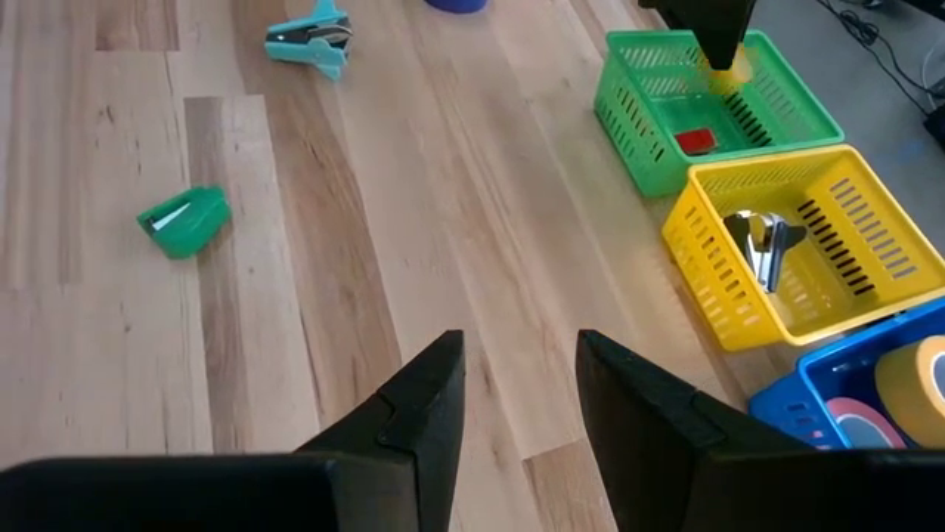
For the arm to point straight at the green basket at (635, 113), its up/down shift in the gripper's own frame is 0.040 metres up.
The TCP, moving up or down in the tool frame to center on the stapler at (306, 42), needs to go 0.084 metres up.
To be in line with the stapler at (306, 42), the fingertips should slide 0.124 metres left.
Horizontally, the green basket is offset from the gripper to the right.
